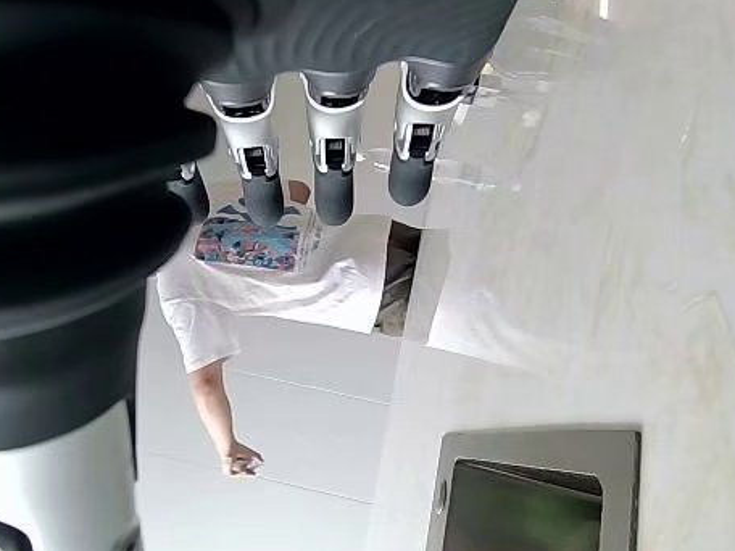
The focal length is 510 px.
> Would you say the surface at column 253, row 16 or the surface at column 716, row 271 is farther from the camera?
the surface at column 716, row 271
> Tell me the distance between the camera and the surface at column 163, row 181. Use inches. Round it.
around 2 inches
> At what distance from the camera does the surface at column 368, row 53 appear? Use inches. Round it.
around 4 inches
